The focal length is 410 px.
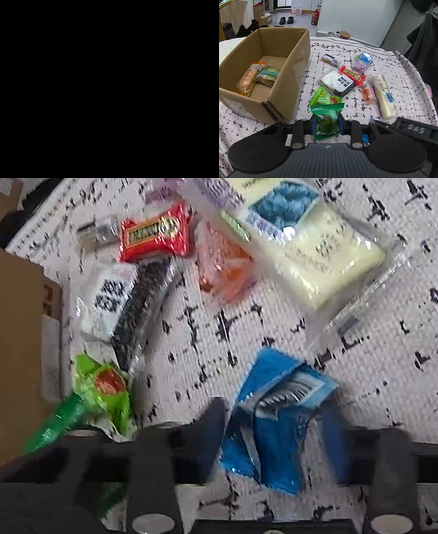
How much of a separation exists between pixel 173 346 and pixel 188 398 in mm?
34

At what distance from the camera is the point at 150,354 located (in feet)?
0.79

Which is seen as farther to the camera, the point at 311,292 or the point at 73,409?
the point at 73,409

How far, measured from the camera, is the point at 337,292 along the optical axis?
6.12 inches

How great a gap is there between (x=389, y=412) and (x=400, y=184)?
0.10 meters

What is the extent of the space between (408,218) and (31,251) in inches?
15.13

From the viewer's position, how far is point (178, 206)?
23.3 centimetres

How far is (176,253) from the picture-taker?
9.26 inches

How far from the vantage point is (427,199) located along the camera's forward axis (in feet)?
0.48

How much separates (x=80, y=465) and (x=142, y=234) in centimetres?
19.6

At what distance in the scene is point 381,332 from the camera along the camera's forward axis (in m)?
0.15

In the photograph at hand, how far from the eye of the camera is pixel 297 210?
16.1 cm

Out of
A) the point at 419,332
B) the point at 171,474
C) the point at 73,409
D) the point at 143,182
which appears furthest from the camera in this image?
the point at 143,182

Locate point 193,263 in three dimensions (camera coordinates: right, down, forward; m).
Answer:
(-0.015, -0.054, 0.236)

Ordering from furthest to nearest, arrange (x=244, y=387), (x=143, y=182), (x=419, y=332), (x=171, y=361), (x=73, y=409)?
(x=143, y=182) → (x=171, y=361) → (x=73, y=409) → (x=244, y=387) → (x=419, y=332)

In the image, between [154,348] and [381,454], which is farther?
[154,348]

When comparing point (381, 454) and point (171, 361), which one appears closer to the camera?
point (381, 454)

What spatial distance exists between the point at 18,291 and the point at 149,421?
0.15 meters

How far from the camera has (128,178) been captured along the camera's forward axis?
0.31 metres

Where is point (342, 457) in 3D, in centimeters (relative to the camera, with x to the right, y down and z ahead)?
(2.8, 2.4, 9.1)

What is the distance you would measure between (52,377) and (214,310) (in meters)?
0.15

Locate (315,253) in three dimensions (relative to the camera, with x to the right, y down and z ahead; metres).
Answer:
(0.039, -0.041, 0.158)

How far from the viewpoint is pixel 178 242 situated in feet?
0.76
